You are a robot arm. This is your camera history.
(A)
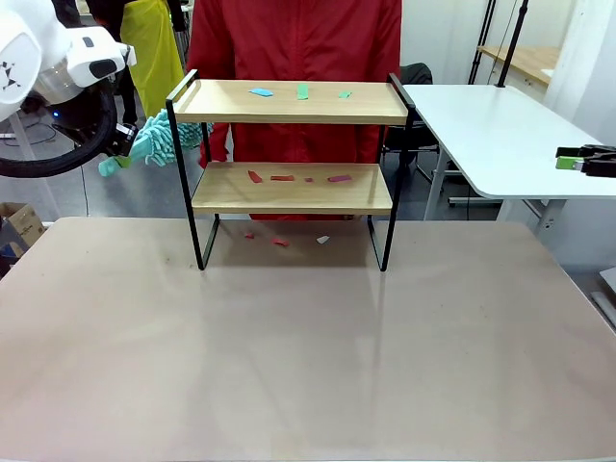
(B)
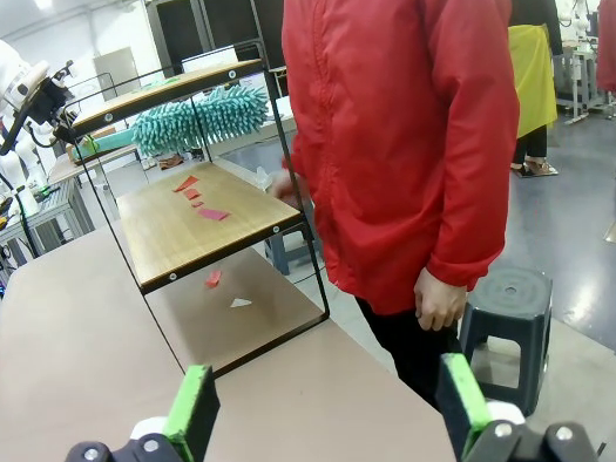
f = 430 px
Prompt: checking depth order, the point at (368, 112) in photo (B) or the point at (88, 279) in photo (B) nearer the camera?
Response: The point at (368, 112) in photo (B).

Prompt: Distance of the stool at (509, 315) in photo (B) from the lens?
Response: 1042mm.

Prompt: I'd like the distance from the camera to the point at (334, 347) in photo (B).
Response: 509mm.

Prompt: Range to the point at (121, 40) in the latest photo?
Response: 5376mm.

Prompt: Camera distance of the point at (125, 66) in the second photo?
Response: 5513mm.

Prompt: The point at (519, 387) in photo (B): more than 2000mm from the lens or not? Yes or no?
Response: No.

